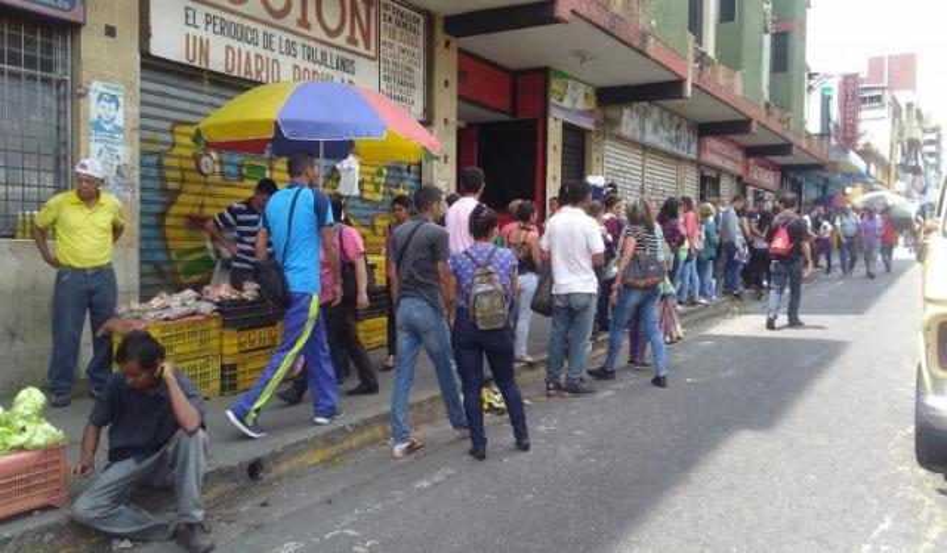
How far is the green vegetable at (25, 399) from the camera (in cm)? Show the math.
Opposite edges: (11, 402), (46, 402)
True size ≈ 16.7 cm
Size in the image = 46 − 11 = 35 px
Focal length ≈ 780 px
Distance from the camera = focal length × true size ÷ size in the image = 780 × 16.7 ÷ 35 = 372.2 cm
